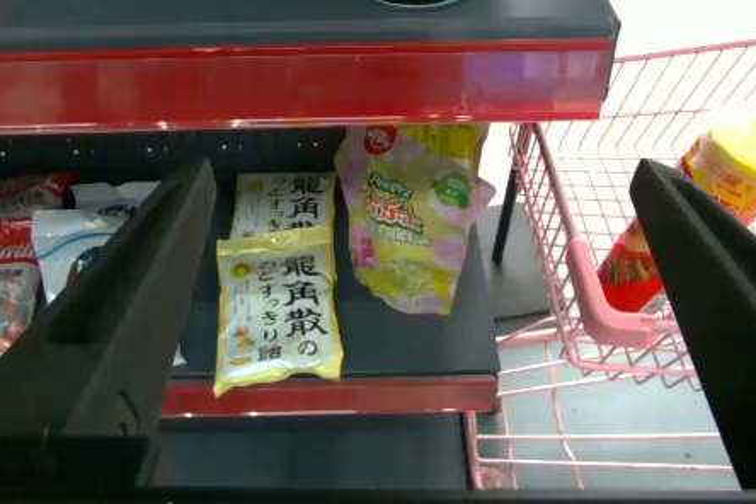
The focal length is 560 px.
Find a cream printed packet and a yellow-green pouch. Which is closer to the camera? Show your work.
Cream printed packet: at (274, 300), depth: about 60.7 cm
Yellow-green pouch: at (406, 215), depth: about 54.0 cm
Comparison: 54.0 < 60.7
Closer: yellow-green pouch
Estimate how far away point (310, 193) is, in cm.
71.0
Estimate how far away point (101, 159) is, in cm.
73.3
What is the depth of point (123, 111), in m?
0.276
